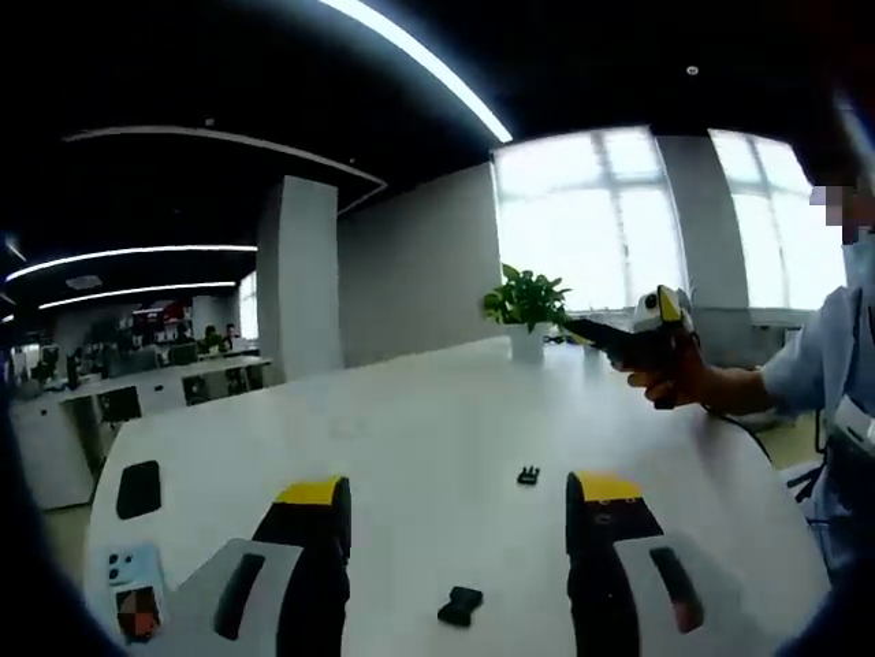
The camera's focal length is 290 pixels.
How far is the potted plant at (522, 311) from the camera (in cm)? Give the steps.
Real size ≈ 28.3 cm
Edges: (489, 292), (549, 326)
Size in pixels = √((549 − 489)² + (326 − 292)²) = 69 px
Depth = focal length × real size / size in pixels = 290 × 28.3 / 69 = 118.9 cm
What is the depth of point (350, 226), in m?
3.663
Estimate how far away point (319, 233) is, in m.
2.932
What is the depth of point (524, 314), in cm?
111.0
